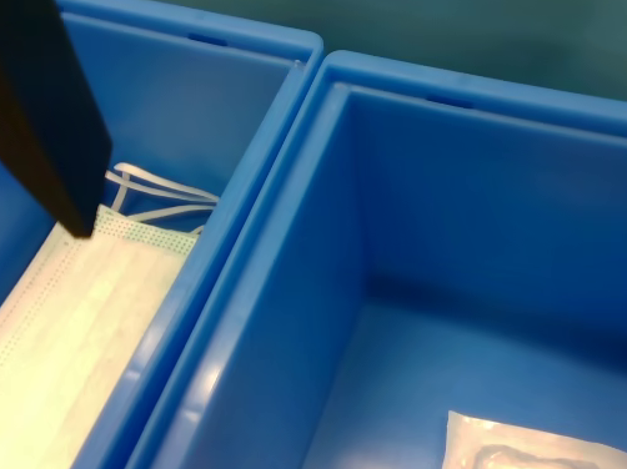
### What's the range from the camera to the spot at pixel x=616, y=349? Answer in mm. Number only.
324

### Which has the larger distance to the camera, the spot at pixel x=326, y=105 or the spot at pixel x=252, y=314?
spot at pixel x=326, y=105

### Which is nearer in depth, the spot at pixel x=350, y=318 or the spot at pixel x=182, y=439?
spot at pixel x=182, y=439

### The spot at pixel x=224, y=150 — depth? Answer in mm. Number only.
335

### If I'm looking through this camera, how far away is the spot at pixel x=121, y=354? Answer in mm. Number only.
326

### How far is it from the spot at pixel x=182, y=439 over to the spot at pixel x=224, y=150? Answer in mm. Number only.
161

